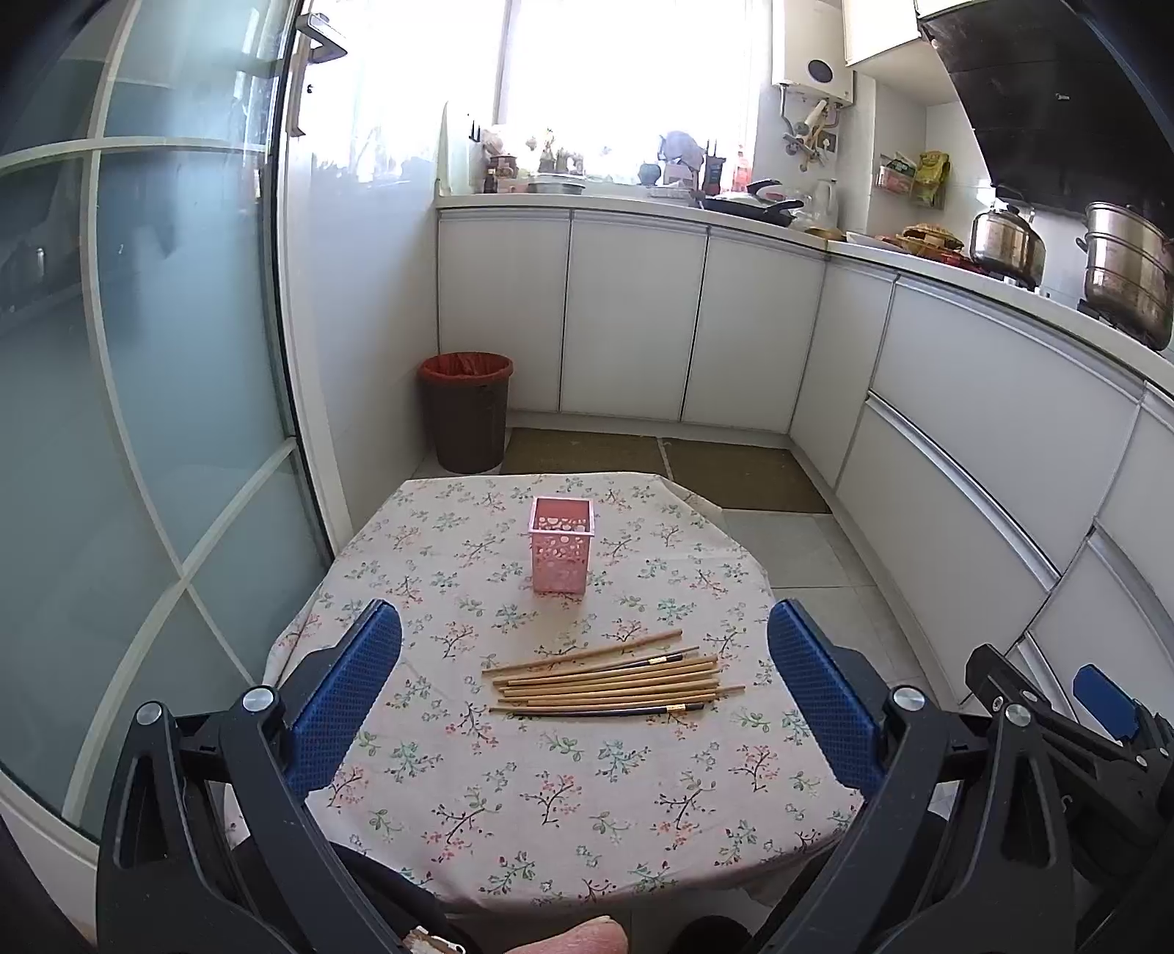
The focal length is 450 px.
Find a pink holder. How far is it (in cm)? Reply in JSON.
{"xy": [562, 545], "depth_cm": 52.4}
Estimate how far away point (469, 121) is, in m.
1.18
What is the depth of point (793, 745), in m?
0.38
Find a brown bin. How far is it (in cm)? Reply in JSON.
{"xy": [467, 412], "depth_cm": 116.2}
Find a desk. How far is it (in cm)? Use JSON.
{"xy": [558, 800], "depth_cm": 33.2}
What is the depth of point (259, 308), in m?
0.38
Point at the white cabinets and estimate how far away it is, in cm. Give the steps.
Position in the image: (632, 316)
Edges: (564, 311), (695, 323)
Size in pixels = √((695 − 564)² + (323 − 311)²) = 132 px
Actual size ≈ 39.5 cm
Distance = focal length × actual size / size in pixels = 450 × 39.5 / 132 = 134.7 cm
